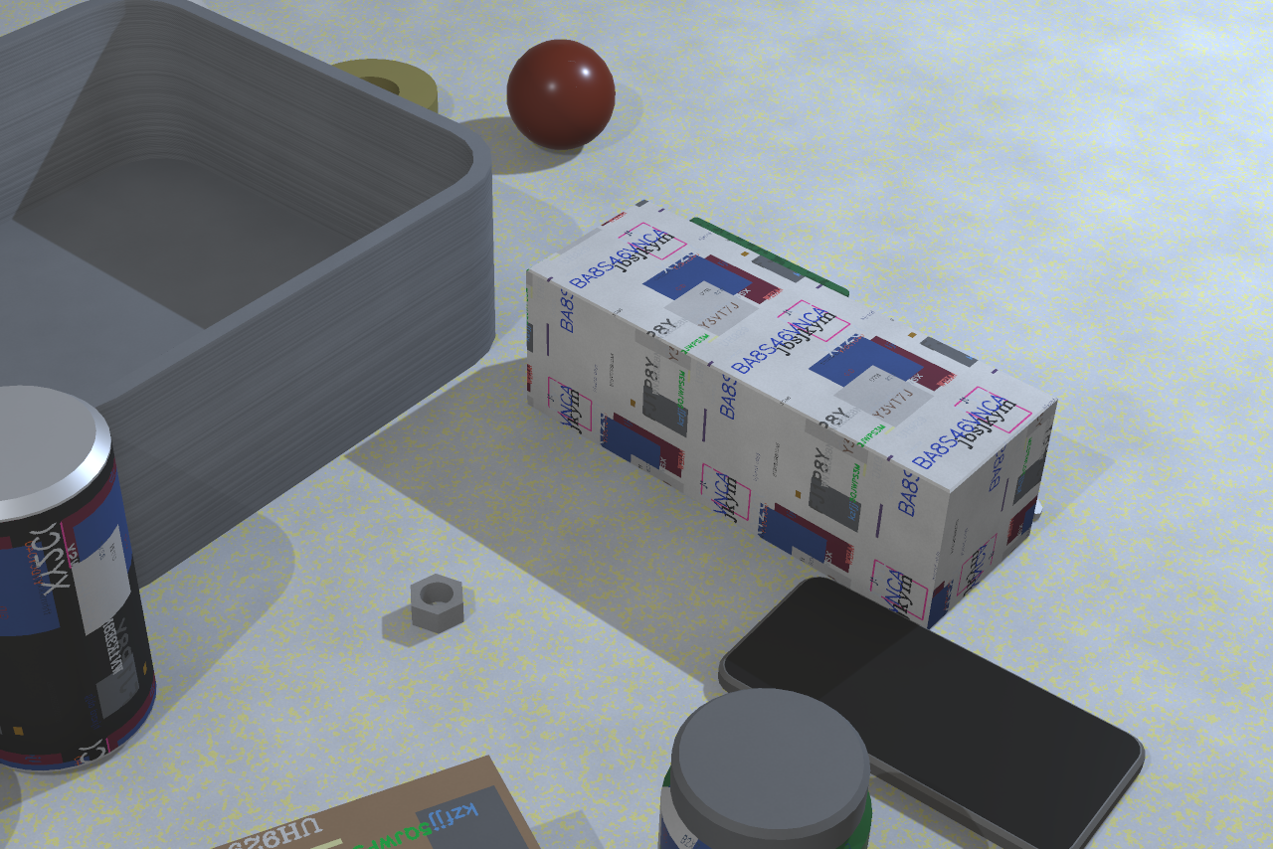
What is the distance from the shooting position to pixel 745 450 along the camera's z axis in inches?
29.32

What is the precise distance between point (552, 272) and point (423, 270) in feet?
0.177

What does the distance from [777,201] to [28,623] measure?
1.534 feet

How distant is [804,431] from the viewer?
717 mm

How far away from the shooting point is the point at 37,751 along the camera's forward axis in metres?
0.649

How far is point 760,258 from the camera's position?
2.599 ft

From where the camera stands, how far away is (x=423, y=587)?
723mm

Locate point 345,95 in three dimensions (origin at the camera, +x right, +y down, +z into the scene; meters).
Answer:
(-0.130, -0.146, 0.861)

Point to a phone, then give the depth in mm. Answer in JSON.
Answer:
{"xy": [943, 718], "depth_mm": 681}

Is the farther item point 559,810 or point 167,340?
point 167,340

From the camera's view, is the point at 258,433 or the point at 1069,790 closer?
the point at 1069,790

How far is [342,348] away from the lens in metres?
0.768

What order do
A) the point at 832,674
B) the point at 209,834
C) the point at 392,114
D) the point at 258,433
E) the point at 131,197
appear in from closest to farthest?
the point at 209,834 → the point at 832,674 → the point at 258,433 → the point at 392,114 → the point at 131,197

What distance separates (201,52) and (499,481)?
0.922ft

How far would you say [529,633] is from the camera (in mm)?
720

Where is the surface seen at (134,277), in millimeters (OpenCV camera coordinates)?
(-230, -67, 886)

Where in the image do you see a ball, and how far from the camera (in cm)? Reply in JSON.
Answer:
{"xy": [560, 94], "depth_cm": 95.2}

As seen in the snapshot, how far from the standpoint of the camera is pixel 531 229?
933 mm

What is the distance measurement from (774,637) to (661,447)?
10.5cm
